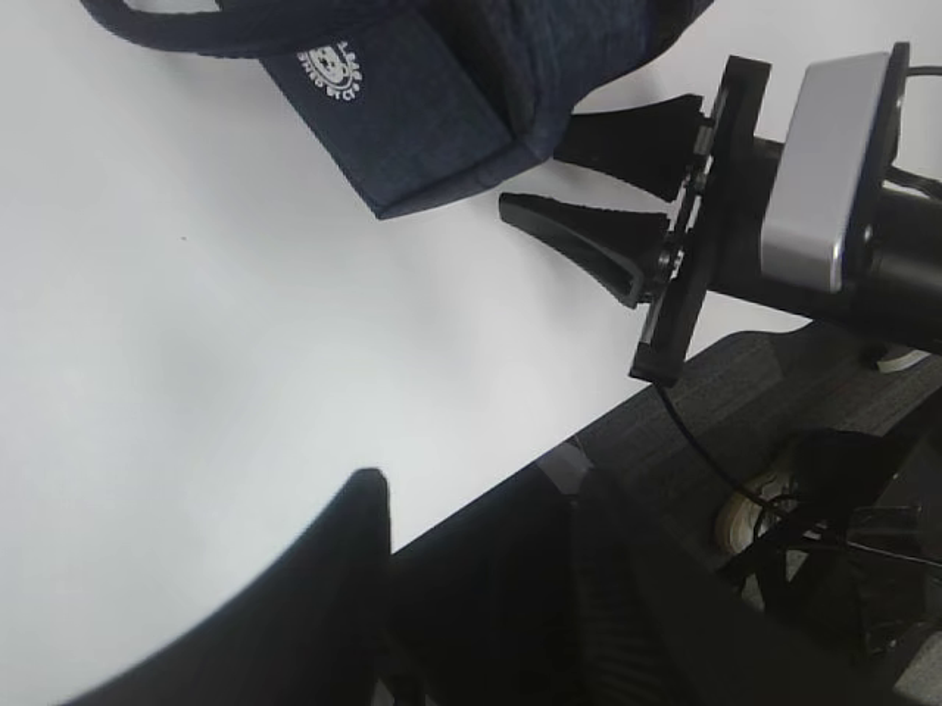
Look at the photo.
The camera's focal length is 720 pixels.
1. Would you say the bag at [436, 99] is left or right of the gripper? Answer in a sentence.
Horizontally, the bag at [436, 99] is offset from the gripper to the left.
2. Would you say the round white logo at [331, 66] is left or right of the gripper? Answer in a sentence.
Horizontally, the round white logo at [331, 66] is offset from the gripper to the left.
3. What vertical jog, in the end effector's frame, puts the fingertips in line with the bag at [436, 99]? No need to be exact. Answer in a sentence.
Measured in the wrist cam image, the bag at [436, 99]'s vertical distance from the end effector's aim line is 57 mm up.
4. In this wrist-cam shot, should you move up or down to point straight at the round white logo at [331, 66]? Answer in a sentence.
From the wrist cam's viewpoint, getting the tool on the round white logo at [331, 66] means going up.
